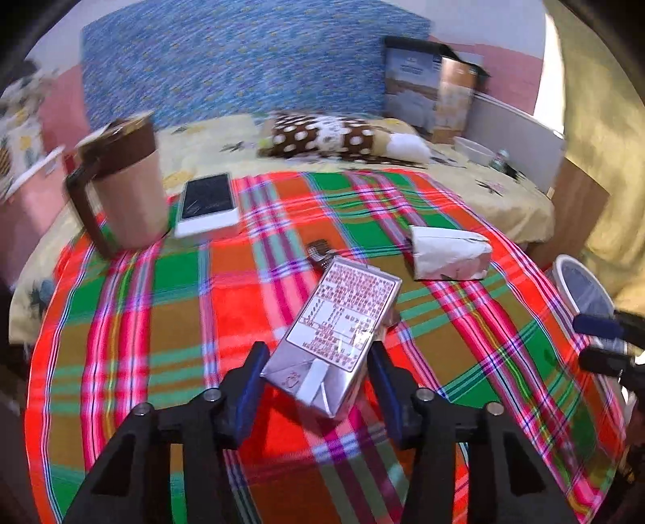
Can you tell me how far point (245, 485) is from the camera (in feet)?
0.31

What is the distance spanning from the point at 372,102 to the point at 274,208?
135.5 cm

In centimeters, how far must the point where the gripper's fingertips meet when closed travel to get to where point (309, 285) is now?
6.7

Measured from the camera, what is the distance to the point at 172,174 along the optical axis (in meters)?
0.51

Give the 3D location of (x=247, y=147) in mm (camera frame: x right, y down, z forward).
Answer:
(-228, -421, 671)

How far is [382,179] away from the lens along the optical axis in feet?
1.03

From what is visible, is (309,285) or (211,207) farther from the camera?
(211,207)

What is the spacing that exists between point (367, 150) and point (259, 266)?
1.848ft

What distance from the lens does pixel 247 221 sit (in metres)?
0.24

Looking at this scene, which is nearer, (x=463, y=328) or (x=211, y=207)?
(x=463, y=328)

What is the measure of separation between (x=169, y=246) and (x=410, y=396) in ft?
0.76

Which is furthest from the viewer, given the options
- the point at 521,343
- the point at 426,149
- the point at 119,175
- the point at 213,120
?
the point at 213,120

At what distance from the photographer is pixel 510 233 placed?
2.220 ft

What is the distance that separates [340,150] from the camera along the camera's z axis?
0.60 metres

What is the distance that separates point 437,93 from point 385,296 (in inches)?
48.73

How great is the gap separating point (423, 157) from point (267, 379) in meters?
0.76

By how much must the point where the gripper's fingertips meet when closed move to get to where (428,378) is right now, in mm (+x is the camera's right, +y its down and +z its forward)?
(71, 28, 13)

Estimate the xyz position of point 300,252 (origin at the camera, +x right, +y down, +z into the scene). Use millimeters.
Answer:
(-17, -26, 213)

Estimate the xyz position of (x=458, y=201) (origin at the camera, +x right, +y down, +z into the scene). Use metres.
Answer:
(0.206, -0.121, 0.317)

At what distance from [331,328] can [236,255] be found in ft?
0.43

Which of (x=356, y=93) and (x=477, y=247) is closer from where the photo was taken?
(x=477, y=247)

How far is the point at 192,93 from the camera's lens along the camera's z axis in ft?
2.54

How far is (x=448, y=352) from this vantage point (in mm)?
156

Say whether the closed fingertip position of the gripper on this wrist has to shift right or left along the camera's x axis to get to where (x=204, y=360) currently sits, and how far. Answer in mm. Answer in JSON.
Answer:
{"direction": "left", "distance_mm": 73}

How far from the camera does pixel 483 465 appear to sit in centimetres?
4.7

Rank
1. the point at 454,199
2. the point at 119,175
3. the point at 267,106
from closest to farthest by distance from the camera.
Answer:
1. the point at 119,175
2. the point at 454,199
3. the point at 267,106

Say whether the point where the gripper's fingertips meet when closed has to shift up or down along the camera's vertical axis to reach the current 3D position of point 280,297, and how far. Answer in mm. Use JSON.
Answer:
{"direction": "up", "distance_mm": 24}
